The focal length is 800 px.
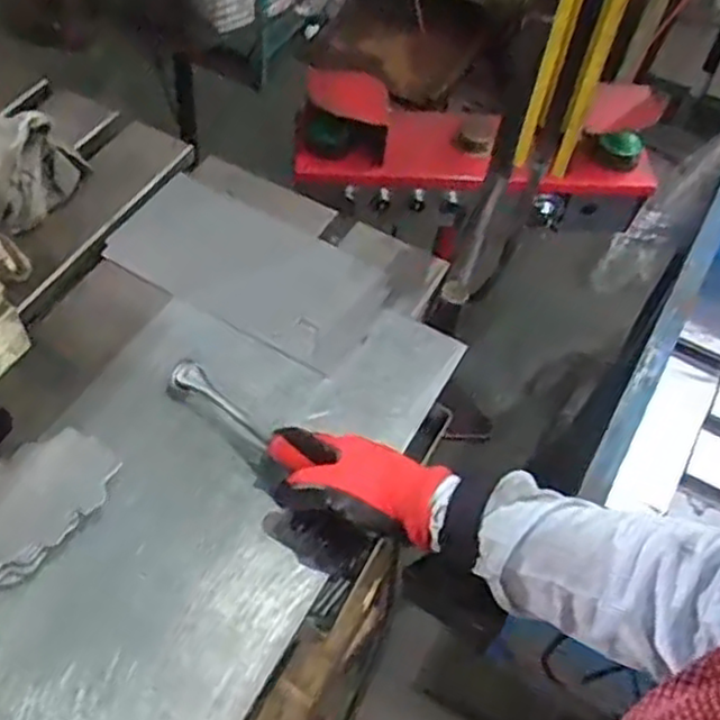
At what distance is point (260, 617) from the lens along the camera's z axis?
0.588 m

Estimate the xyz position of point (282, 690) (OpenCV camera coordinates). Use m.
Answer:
(-0.125, 0.529, 1.284)

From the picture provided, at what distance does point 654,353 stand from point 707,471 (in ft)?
1.254

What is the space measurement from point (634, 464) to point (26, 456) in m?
1.219

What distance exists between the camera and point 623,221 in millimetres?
1384

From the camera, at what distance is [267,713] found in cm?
128.1

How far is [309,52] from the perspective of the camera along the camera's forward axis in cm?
276.1

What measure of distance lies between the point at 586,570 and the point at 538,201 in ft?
3.059

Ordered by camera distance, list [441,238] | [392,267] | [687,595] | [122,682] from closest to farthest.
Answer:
[687,595] → [122,682] → [392,267] → [441,238]

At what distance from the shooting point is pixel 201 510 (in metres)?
0.633

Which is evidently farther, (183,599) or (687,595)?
(183,599)

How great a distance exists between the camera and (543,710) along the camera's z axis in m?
1.463

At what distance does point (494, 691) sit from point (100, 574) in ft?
3.588

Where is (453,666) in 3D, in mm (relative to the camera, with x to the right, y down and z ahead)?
(172, 567, 1489)

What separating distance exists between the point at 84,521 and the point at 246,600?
0.135m

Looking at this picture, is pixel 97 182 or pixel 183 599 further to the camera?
pixel 97 182

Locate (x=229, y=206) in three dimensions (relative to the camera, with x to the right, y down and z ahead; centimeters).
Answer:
(-13.4, -15.8, 81.4)

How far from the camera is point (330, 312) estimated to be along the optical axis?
2.514ft

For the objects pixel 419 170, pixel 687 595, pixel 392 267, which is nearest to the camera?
pixel 687 595

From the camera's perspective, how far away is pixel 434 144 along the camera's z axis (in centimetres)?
122.3

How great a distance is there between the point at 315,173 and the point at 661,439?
2.770 ft

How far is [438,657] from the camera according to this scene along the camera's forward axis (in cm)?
149.2

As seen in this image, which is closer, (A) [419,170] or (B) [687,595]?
(B) [687,595]
